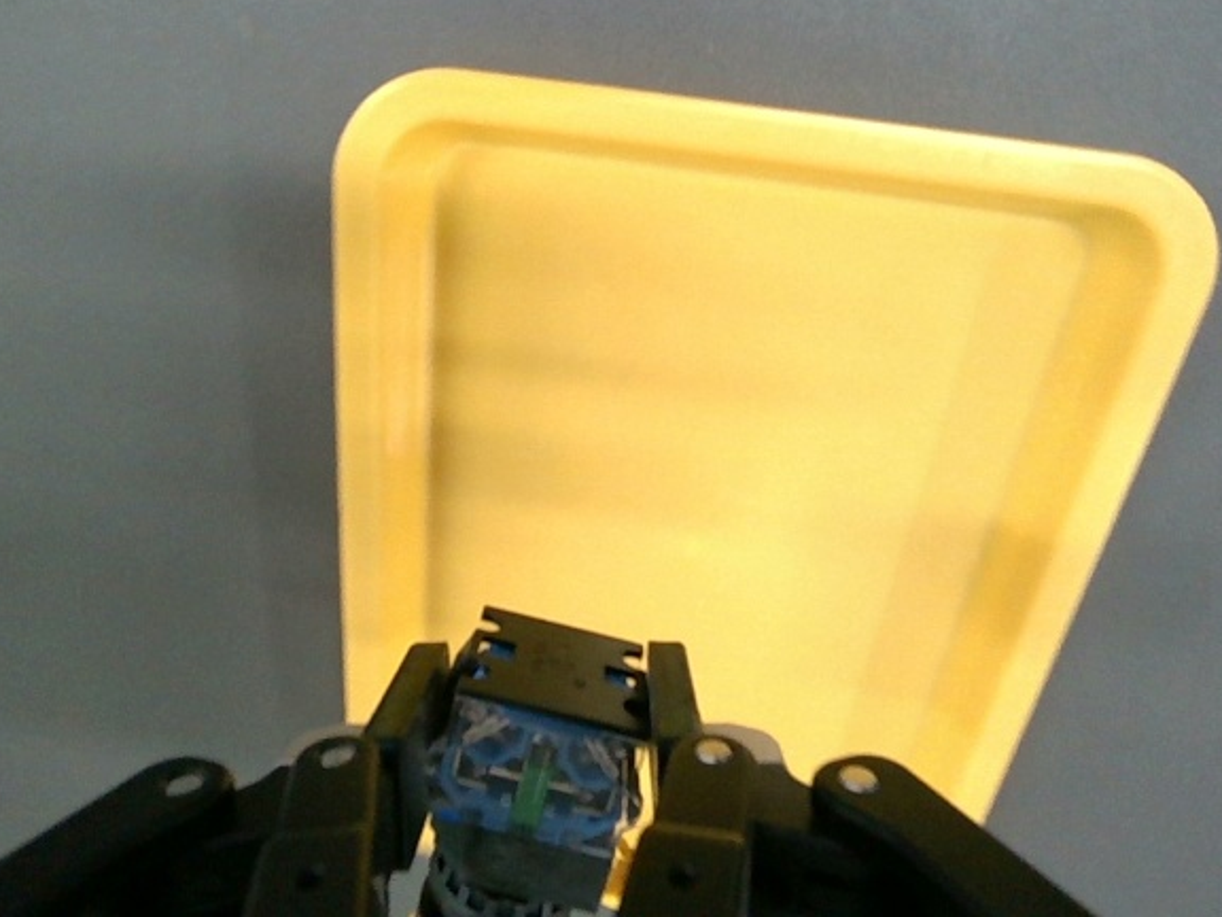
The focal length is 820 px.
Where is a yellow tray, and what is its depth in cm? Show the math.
Position in the image: (781, 391)
Endpoints: (337, 392), (1124, 495)
Apparent span = √((1124 - 337)² + (495 - 392)²) = 794 px
Actual span ≈ 26.6 cm
Distance from the camera = focal length · actual span / apparent span = 820 · 26.6 / 794 = 27.5 cm
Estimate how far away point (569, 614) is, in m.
0.34
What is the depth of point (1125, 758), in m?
0.34
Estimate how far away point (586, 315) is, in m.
0.29
